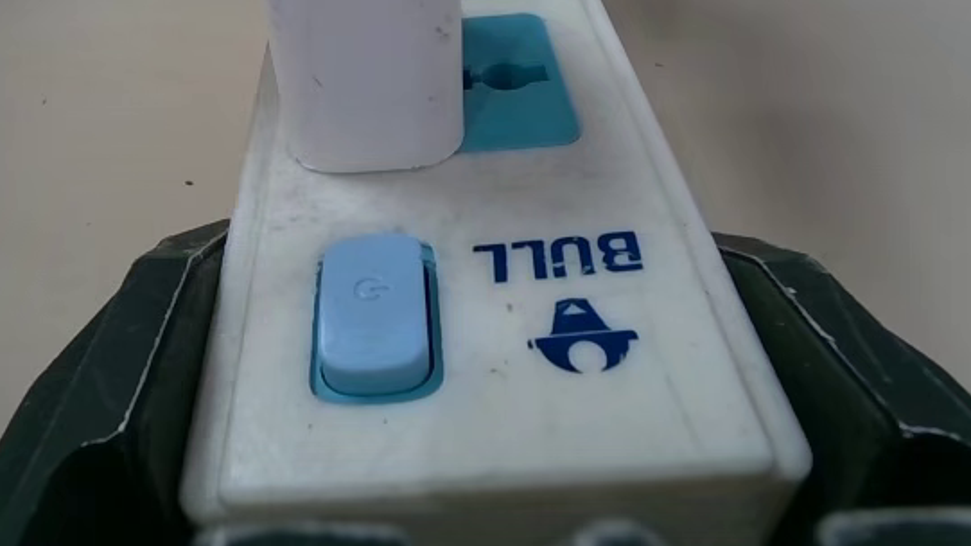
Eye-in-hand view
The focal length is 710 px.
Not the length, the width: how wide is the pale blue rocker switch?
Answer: It's about 1.0 centimeters across.
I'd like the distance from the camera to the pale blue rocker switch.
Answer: Around 6.7 centimeters.
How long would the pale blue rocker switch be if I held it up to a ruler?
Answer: It's 1.6 centimeters long.
